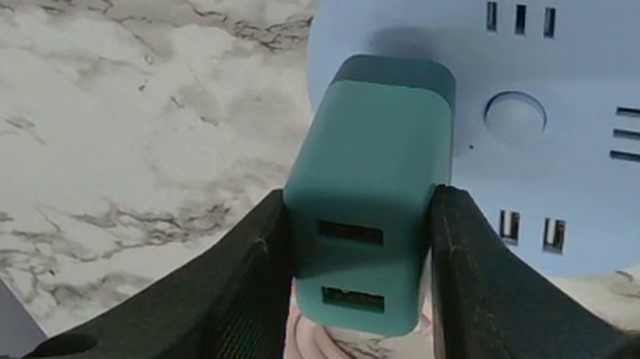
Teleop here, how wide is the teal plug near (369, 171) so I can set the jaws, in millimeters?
25 millimeters
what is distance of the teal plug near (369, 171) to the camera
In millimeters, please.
133 millimeters
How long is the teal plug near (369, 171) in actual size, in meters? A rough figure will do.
0.06 meters
